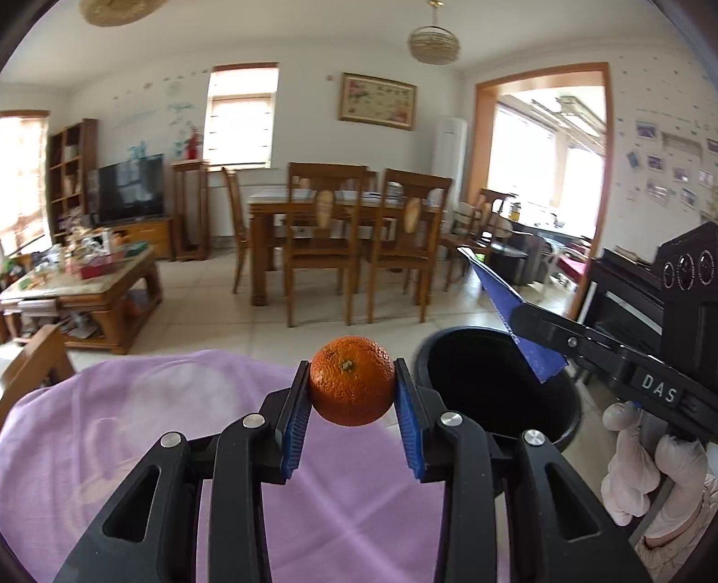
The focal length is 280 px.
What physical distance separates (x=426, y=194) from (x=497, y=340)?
4.414 feet

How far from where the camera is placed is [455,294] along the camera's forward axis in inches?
101.69

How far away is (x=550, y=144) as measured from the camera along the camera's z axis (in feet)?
11.68

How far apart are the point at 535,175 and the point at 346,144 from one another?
3074mm

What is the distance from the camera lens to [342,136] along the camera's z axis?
3.15 meters

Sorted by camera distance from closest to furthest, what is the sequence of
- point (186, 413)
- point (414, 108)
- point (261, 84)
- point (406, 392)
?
point (406, 392)
point (186, 413)
point (261, 84)
point (414, 108)

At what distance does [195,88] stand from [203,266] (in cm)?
231.3

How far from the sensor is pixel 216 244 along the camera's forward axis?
3130mm

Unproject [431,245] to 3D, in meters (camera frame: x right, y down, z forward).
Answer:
(0.488, -0.315, 1.853)

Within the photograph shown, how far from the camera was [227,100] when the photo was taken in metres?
2.61

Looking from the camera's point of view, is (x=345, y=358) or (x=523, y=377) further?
(x=523, y=377)

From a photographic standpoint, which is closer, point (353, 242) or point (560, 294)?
point (353, 242)

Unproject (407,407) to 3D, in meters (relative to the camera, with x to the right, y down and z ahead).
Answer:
(0.018, 0.042, 0.095)

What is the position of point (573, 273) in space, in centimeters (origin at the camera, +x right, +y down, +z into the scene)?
(218.2, -20.2, 225.8)

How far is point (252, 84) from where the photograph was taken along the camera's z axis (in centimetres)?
260.2

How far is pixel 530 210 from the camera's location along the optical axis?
3511mm

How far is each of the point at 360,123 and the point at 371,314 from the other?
2.57m

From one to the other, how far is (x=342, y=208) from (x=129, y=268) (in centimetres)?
144.2

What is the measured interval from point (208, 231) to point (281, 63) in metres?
2.29

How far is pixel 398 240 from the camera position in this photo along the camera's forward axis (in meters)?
1.84

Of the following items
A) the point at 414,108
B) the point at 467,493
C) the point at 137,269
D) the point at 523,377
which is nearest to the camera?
the point at 467,493

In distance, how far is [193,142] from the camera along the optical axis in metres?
2.38

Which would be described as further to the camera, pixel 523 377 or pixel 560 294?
pixel 560 294
